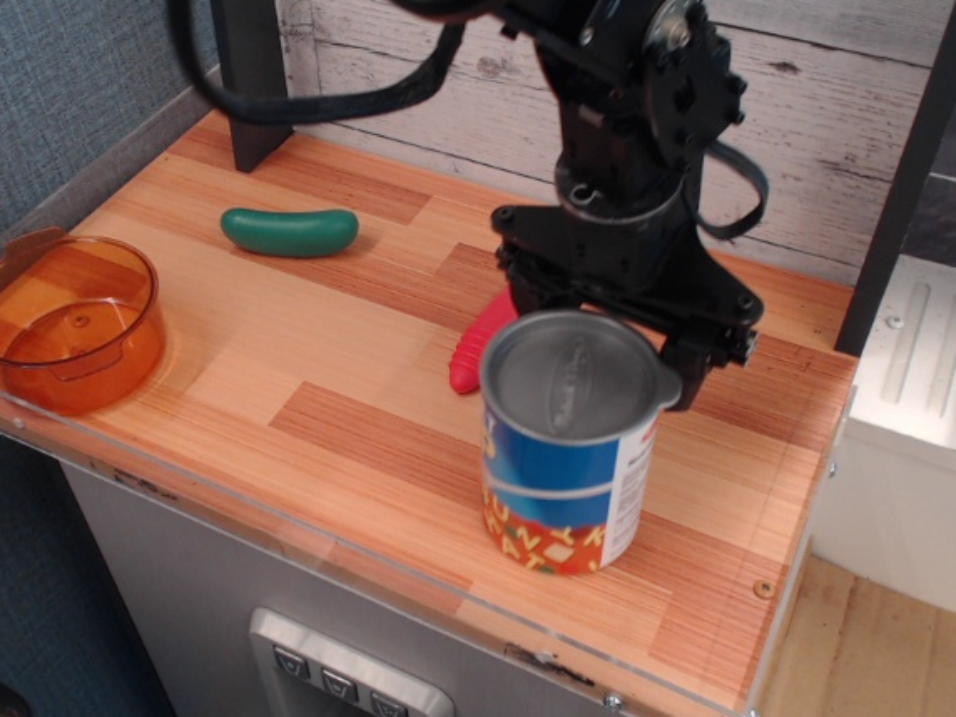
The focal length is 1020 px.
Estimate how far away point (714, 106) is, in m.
0.291
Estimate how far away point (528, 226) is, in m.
0.369
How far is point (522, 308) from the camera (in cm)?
39.2
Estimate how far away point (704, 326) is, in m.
0.350
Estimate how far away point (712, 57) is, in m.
0.273
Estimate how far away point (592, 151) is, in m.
0.301
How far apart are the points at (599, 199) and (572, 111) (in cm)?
3.1
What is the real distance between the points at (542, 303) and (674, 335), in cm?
5.1
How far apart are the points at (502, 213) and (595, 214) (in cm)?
7.0
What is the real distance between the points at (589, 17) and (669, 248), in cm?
13.7
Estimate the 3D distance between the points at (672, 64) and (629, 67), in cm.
1.6
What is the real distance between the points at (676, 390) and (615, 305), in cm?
4.0
